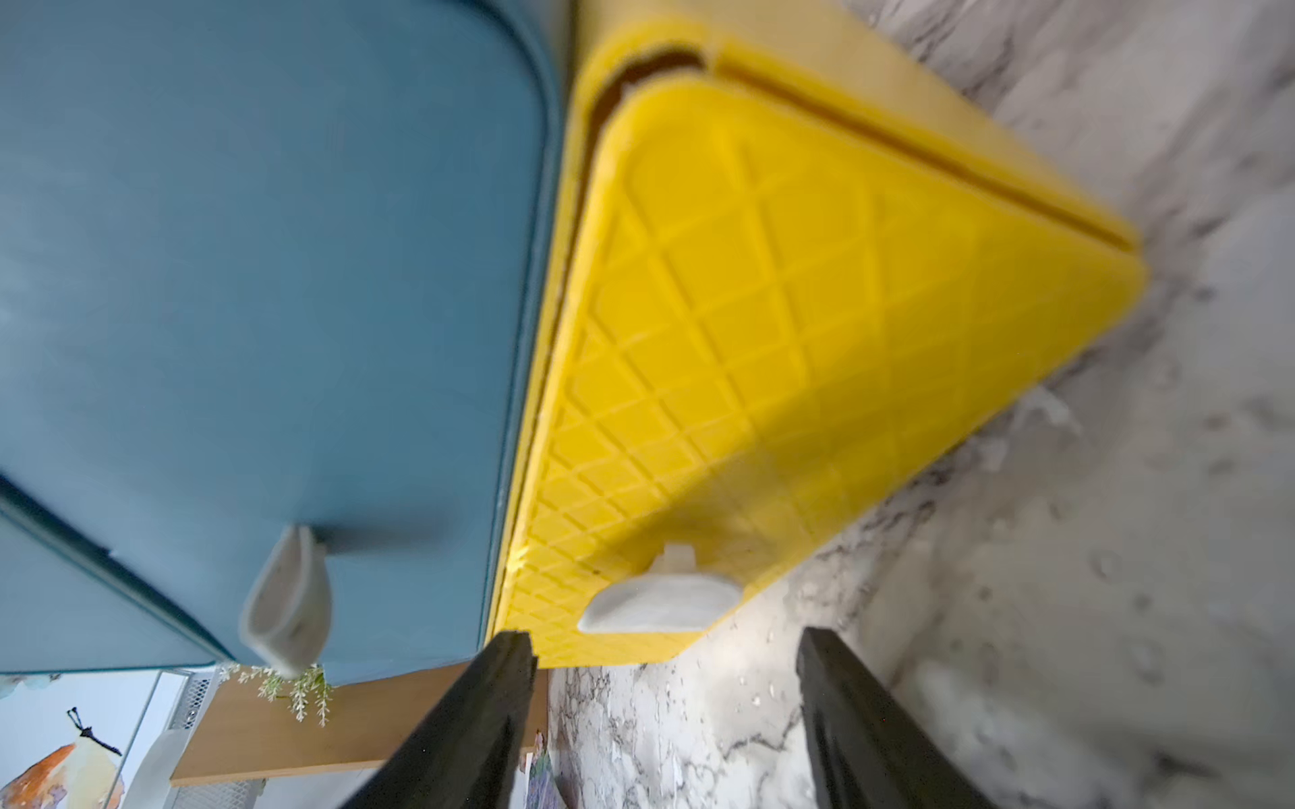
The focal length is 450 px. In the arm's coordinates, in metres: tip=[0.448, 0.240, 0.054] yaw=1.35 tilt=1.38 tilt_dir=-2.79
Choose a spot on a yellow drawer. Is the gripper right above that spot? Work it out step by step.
Yellow drawer: pixel (770, 315)
Where the gripper would land: (653, 660)
Error right in the image ≈ 0.067 m
Error up in the image ≈ 0.032 m
Image right, in the arm's axes = (cos(yaw), sin(yaw)) = (cos(1.35), sin(1.35)) = (0.219, 0.976)
Image up, in the arm's axes = (-sin(yaw), cos(yaw)) = (-0.976, 0.219)
Move = error right * image right + error up * image up = 0.067 * (0.219, 0.976) + 0.032 * (-0.976, 0.219) = (-0.017, 0.072) m
Goal = tip + move = (0.448, 0.240) + (-0.017, 0.072) = (0.431, 0.312) m
Distance to move = sqrt((-0.017)^2 + 0.072^2) = 0.074 m
Lined up (within 0.02 m)? 0.074 >= 0.02, so no
